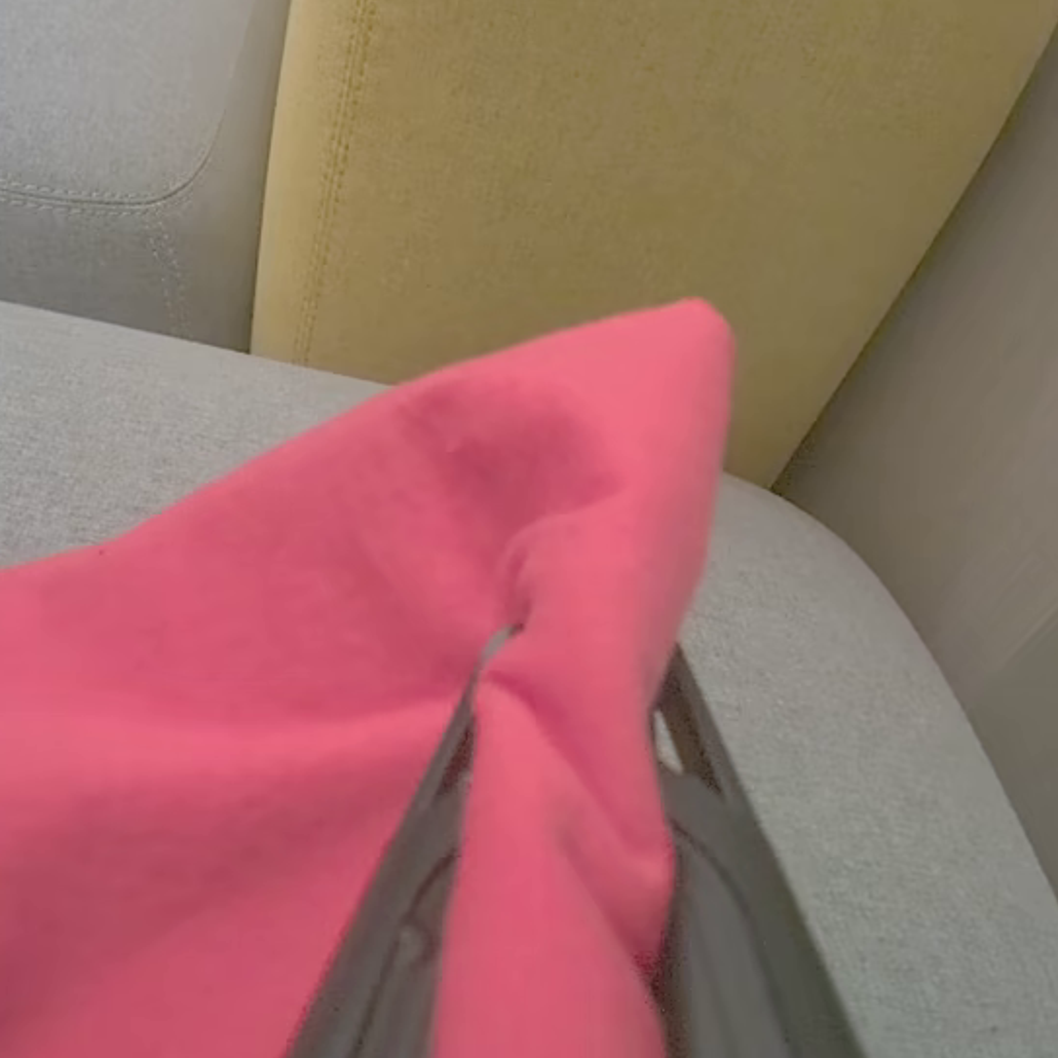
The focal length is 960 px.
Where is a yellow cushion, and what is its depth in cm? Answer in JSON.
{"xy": [675, 14], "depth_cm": 36.3}
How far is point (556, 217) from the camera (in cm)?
41.5
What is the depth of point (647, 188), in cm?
41.0
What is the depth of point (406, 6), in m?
0.36
